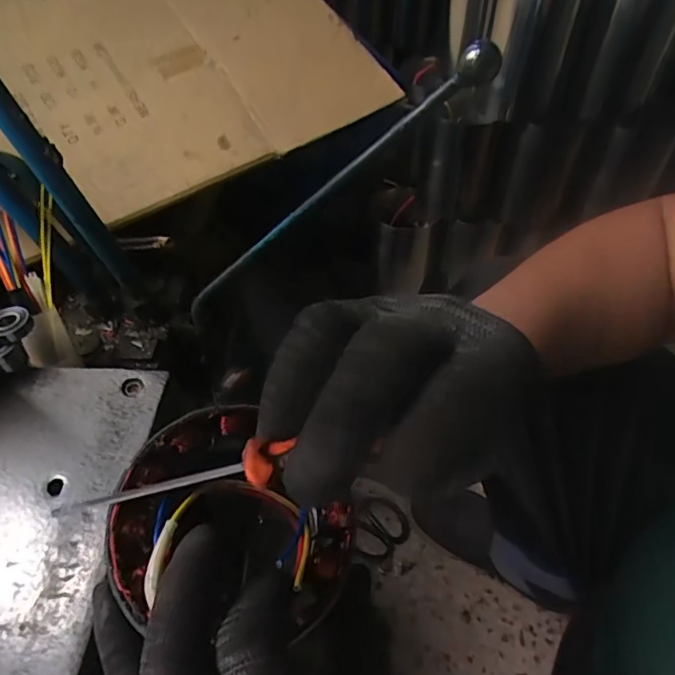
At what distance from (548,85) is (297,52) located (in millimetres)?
423

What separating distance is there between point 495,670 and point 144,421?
23.67 inches

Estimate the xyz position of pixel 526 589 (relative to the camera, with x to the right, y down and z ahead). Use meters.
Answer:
(0.266, 0.355, 0.728)

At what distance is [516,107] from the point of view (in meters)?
0.723

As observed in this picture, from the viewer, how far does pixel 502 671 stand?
70.5 cm

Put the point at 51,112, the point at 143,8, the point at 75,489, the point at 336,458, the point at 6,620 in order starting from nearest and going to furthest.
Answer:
the point at 336,458 < the point at 6,620 < the point at 75,489 < the point at 51,112 < the point at 143,8

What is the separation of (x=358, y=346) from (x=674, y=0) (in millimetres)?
739

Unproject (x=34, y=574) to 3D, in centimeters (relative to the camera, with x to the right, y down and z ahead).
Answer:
(-21.3, 16.7, 35.7)

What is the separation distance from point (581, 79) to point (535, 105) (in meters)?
0.086

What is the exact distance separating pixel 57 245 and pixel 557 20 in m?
0.641

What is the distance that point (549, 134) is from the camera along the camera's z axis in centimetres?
71.0

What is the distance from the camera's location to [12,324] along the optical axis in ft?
1.545

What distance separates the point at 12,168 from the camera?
1.736 ft

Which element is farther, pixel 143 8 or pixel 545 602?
pixel 143 8

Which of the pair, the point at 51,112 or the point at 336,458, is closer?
the point at 336,458

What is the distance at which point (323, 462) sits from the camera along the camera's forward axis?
16.3cm

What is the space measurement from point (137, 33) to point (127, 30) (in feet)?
0.055

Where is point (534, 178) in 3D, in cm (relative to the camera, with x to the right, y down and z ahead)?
(29.8, -24.1, 78.3)

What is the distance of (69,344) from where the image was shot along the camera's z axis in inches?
21.83

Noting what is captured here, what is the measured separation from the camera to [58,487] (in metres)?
0.403

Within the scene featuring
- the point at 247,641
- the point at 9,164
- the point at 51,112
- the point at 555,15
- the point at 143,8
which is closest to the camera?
the point at 247,641

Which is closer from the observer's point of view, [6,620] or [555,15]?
[6,620]

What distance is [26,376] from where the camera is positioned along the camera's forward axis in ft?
1.552
